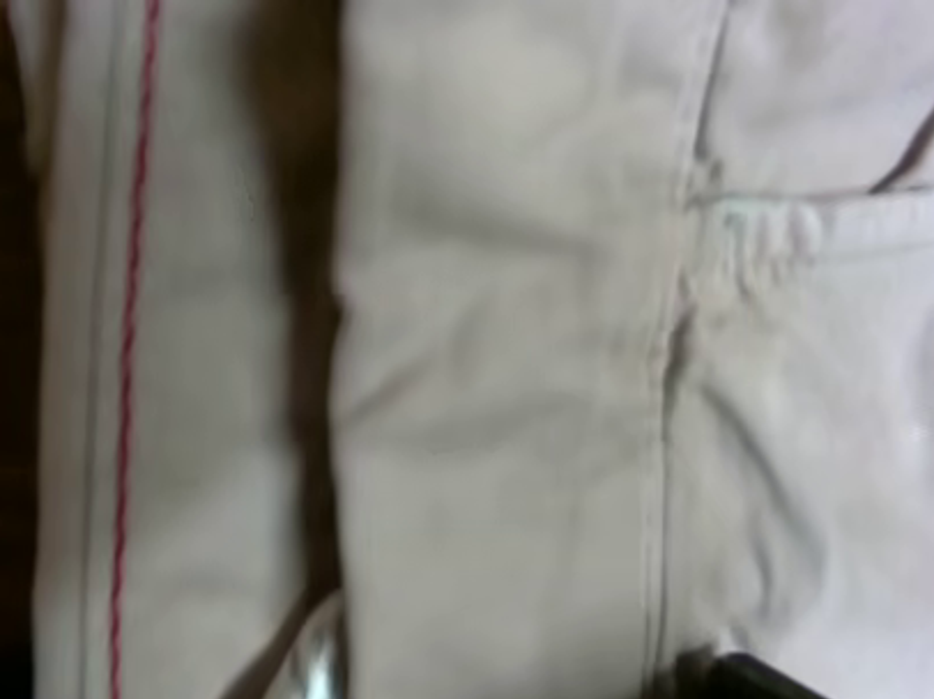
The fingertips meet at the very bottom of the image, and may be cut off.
Q: If you want to line up with the beige cloth located at (725,371), is it a left or a right move?
[a] left
[b] right
A: [b]
Q: The beige cloth located at (725,371) - up or down from the gripper's centerline in the wrist image?
[a] up
[b] down
A: [a]
